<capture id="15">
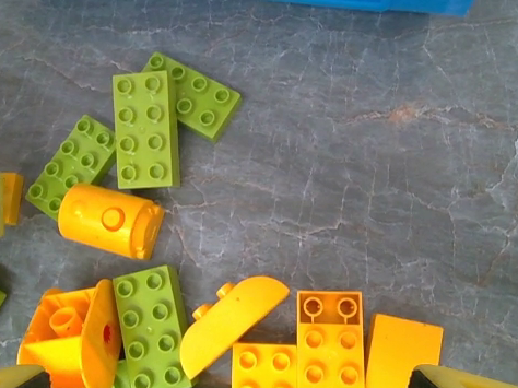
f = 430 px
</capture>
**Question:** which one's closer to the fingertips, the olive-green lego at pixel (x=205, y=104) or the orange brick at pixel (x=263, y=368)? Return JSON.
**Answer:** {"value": "orange brick"}

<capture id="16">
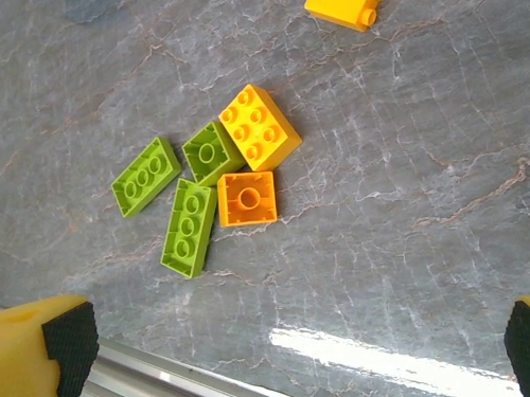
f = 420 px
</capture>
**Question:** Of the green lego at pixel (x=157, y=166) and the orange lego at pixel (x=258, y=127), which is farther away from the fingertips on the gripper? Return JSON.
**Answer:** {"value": "green lego"}

